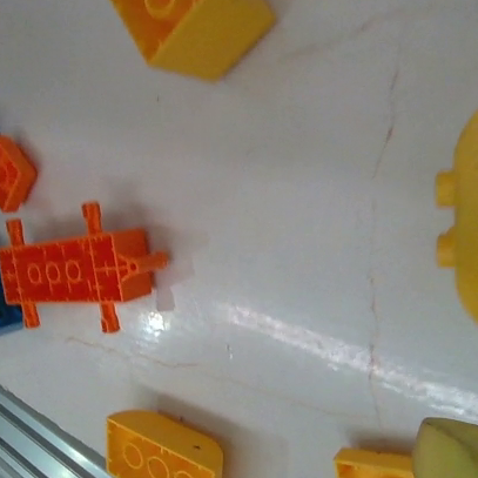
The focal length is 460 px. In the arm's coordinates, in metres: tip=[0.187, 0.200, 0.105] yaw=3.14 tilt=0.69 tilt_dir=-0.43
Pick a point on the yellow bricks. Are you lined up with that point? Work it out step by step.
Yellow bricks: pixel (165, 468)
Spot straight below the gripper: (341, 326)
Error right in the picture ≈ -0.068 m
Error up in the picture ≈ -0.075 m
Picture right, in the arm's axes = (cos(yaw), sin(yaw)) = (cos(3.14), sin(3.14)) = (-1.000, 0.002)
Picture up, in the arm's axes = (-sin(yaw), cos(yaw)) = (-0.002, -1.000)
Move = error right × picture right + error up × picture up = -0.068 × (-1.000, 0.002) + (-0.075) × (-0.002, -1.000) = (0.068, 0.075) m
Target = tip + move = (0.187, 0.200) + (0.068, 0.075) = (0.255, 0.275) m
Distance to move = √(0.068² + 0.075²) = 0.101 m
Lined up (within 0.02 m)? 0.101 ≥ 0.02, so no
